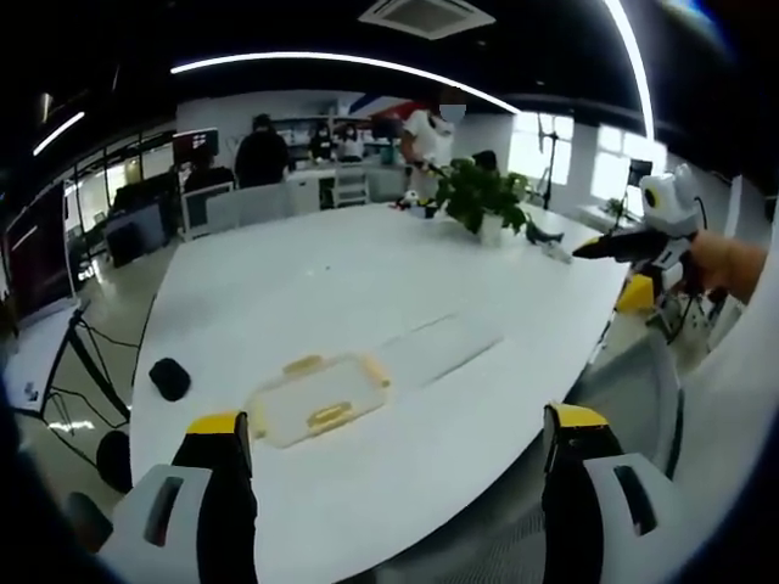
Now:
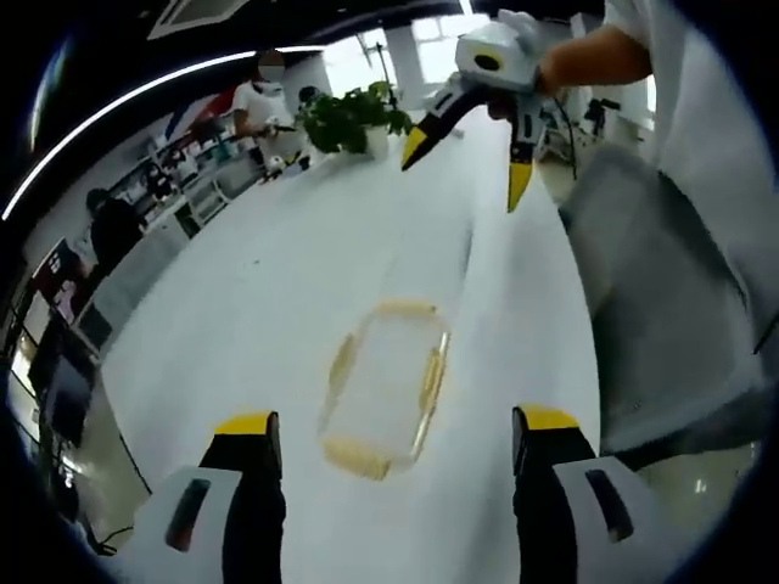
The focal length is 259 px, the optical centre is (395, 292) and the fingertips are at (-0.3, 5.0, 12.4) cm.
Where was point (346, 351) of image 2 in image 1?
[307, 363]
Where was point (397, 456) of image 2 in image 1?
[275, 437]
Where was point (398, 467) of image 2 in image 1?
[270, 443]
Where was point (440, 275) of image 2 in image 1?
[420, 367]
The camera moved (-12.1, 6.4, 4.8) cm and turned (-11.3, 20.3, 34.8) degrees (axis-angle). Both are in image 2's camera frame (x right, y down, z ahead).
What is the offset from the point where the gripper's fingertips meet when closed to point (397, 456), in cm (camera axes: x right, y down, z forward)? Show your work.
Match in image 1: (275, 437)
Lens distortion: large, but it mostly cancels out here
Corrected for the turn = (275, 437) rotated by (11.3, -20.3, -34.8) degrees = (275, 467)
Shift in x = 275 - 397 = -122 px
Pixels from centre = 275 - 395 = -120 px
Depth = (focal length * move right - pixels from centre * move ahead) / shift = (259 * (-12.1) - (-120) * 4.8) / (-122) = (-3133.9 - (-576)) / (-122) = -2557.9 / (-122) = 21.0 cm
Right of the camera: about 0.1 cm
Down from the camera: about 15.6 cm
Offset = (right, down, depth) - fingertips = (0.1, 15.6, 21.0) - (-0.3, 5.0, 12.4) = (0.4, 10.6, 8.6) cm
Is that point where the fingertips would close? no
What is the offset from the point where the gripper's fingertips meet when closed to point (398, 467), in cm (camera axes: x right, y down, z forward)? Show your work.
Match in image 1: (270, 443)
Lens distortion: large, but it mostly cancels out here
Corrected for the turn = (270, 443) rotated by (11.3, -20.3, -34.8) degrees = (275, 475)
Shift in x = 275 - 398 = -123 px
Pixels from centre = 275 - 395 = -120 px
Depth = (focal length * move right - pixels from centre * move ahead) / shift = (259 * (-12.1) - (-120) * 4.8) / (-123) = (-3133.9 - (-576)) / (-123) = -2557.9 / (-123) = 20.8 cm
Right of the camera: about 0.3 cm
Down from the camera: about 16.9 cm
Offset = (right, down, depth) - fingertips = (0.3, 16.9, 20.8) - (-0.3, 5.0, 12.4) = (0.6, 11.9, 8.4) cm
Is that point where the fingertips would close? no
